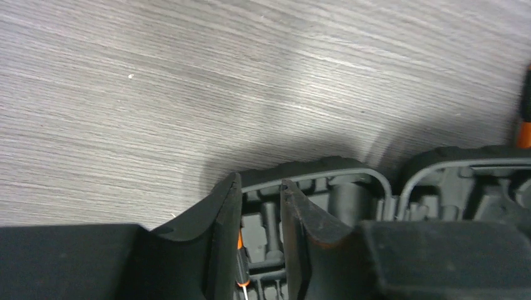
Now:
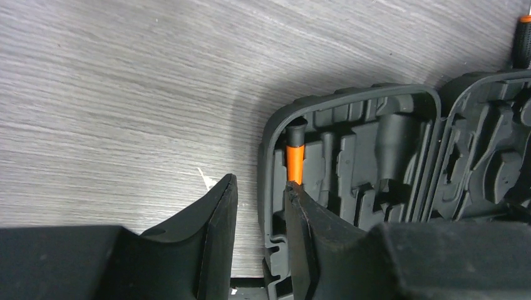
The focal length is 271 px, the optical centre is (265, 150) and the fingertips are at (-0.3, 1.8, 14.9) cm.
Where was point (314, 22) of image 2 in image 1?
[271, 90]
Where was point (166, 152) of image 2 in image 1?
[142, 202]
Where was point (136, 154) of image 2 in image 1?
[116, 203]
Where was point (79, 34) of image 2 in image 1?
[56, 116]
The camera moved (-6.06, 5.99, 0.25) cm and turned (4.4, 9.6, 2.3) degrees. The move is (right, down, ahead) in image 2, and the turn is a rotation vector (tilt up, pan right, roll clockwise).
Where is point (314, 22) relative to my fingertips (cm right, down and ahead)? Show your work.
Match in image 1: (271, 90)
Lens distortion: small
Without the rotation = (271, 90) rotated by (-4.4, -9.6, -2.3) degrees = (224, 112)
Disparity in x = 224 − 314 = -90 px
Pixels from centre = 224 − 265 = -41 px
Depth = (focal length × move right − pixels from centre × move ahead) ÷ disparity = (271 × (-6.06) − (-41) × 0.25) ÷ (-90) = (-1642.26 − (-10.25)) ÷ (-90) = -1632.01 ÷ (-90) = 18.1 cm
Right of the camera = (x − centre x) × depth ÷ focal length = (314 − 265) × 18.1 ÷ 271 = 3.3 cm
Down from the camera = (y − centre y) × depth ÷ focal length = (22 − 150) × 18.1 ÷ 271 = -8.5 cm
From the fingertips = (right, down, depth) − fingertips = (3.3, -8.5, 18.1) − (-0.3, 1.8, 14.9) = (3.6, -10.3, 3.2) cm
Between the fingers? no
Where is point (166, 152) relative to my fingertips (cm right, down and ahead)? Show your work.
Match in image 1: (142, 202)
Lens distortion: small
Without the rotation = (142, 202) rotated by (-4.4, -9.6, -2.3) degrees = (82, 237)
Disparity in y = 237 − 152 = 85 px
Pixels from centre = 237 − 150 = 87 px
Depth = (focal length × move down − pixels from centre × move ahead) ÷ disparity = (271 × 5.99 − 87 × 0.25) ÷ 85 = (1623.29 − 21.75) ÷ 85 = 1601.54 ÷ 85 = 18.8 cm
Right of the camera = (x − centre x) × depth ÷ focal length = (166 − 265) × 18.8 ÷ 271 = -6.9 cm
Down from the camera = (y − centre y) × depth ÷ focal length = (152 − 150) × 18.8 ÷ 271 = 0.1 cm
From the fingertips = (right, down, depth) − fingertips = (-6.9, 0.1, 18.8) − (-0.3, 1.8, 14.9) = (-6.6, -1.7, 3.9) cm
Between the fingers? no
